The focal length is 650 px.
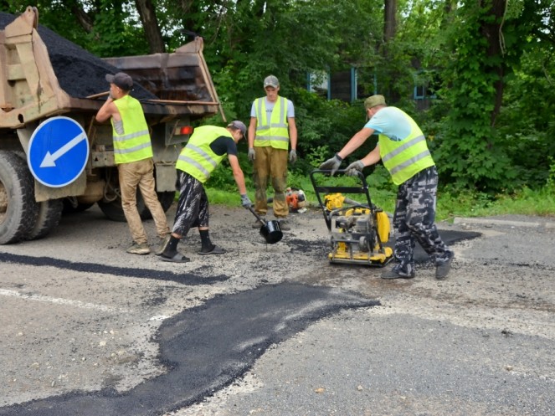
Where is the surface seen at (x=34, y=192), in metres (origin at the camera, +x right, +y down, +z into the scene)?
(-2.51, -0.16, 6.78)

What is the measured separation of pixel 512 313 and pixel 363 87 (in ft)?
37.7

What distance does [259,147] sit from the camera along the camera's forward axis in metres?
7.93

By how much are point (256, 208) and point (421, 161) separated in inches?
120

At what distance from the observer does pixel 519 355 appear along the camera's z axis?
3.83m

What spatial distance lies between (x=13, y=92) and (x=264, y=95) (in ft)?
19.5

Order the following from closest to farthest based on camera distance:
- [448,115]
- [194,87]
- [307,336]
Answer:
[307,336] < [194,87] < [448,115]

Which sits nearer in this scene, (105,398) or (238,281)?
(105,398)

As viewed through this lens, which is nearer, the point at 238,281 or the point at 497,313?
the point at 497,313

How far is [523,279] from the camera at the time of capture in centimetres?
548

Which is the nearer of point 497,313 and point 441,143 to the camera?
point 497,313

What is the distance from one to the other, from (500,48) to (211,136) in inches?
218

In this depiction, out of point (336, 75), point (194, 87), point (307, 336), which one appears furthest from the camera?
point (336, 75)

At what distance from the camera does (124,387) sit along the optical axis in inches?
138

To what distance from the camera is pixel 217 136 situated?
631 centimetres

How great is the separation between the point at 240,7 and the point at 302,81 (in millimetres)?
2580

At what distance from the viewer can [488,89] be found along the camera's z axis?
9.83 meters

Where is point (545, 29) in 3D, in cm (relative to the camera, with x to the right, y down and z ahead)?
(404, -269, 978)

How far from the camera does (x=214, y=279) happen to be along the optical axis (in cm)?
564

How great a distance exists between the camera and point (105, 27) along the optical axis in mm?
13047

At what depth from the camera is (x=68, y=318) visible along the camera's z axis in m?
4.57

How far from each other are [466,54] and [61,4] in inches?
344

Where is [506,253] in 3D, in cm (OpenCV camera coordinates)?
(227, 45, 643)
